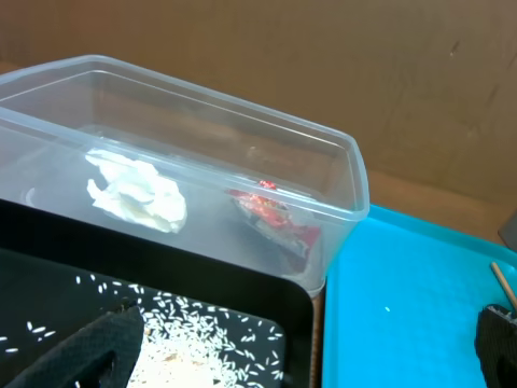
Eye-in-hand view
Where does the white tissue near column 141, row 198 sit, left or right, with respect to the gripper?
left
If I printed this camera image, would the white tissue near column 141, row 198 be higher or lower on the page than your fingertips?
higher
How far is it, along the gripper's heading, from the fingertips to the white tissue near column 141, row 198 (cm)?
17.4
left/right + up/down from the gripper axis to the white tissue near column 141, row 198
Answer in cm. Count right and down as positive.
-13.3, 5.2
